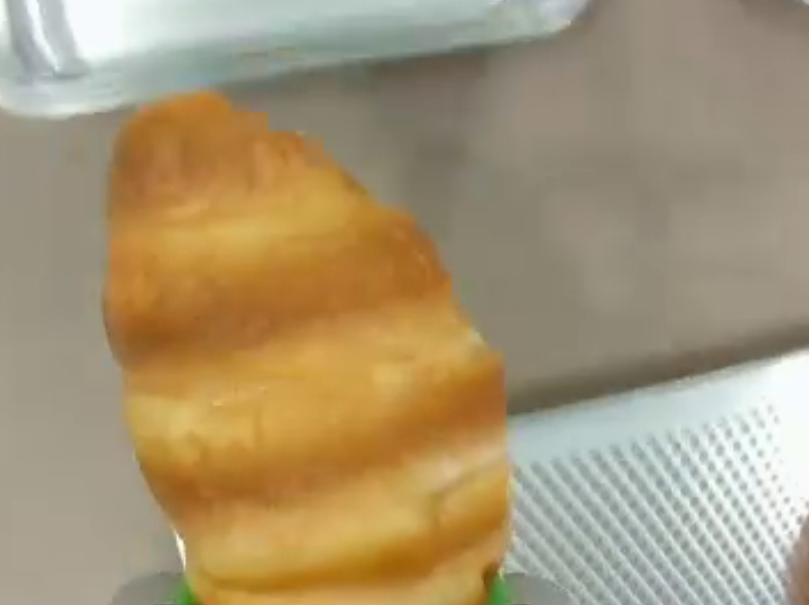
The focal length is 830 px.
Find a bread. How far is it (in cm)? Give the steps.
Pixel: (312, 393)
Endpoints: (166, 510), (501, 374)
Span in the image = sqrt((501 - 166)**2 + (510 - 374)**2) = 362 px
Actual span ~ 4.5 cm
Distance from the camera = focal length * actual span / span in the image = 830 * 4.5 / 362 = 10.3 cm
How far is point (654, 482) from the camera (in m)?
0.318
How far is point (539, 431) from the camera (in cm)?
30.5
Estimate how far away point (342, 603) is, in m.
0.094
